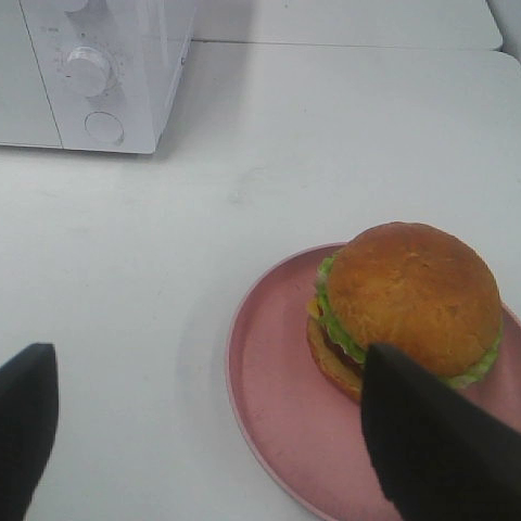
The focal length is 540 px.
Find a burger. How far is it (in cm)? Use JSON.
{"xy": [407, 299], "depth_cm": 29.6}
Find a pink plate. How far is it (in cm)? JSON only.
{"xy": [277, 403], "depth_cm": 36.3}
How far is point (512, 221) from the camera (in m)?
0.472
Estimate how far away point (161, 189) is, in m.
0.515
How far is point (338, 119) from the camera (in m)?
0.578
